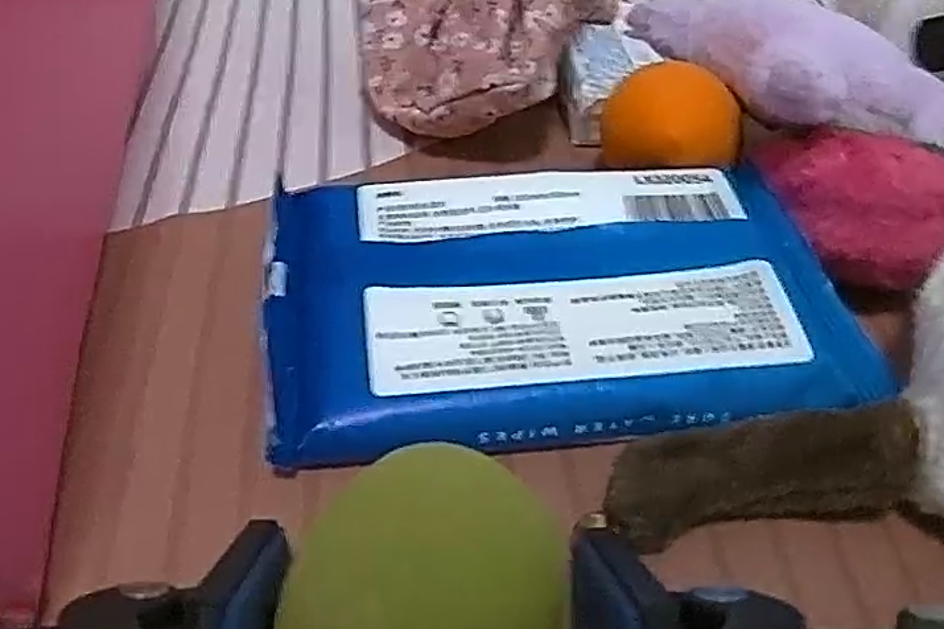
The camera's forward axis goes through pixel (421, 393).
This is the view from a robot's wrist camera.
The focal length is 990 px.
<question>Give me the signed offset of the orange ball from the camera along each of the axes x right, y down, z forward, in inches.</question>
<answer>(2.5, -2.1, 9.5)</answer>
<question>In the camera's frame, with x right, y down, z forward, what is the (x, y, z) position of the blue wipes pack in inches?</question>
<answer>(0.8, -0.1, 8.0)</answer>
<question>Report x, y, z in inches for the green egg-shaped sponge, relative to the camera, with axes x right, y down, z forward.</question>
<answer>(0.0, 1.4, 4.9)</answer>
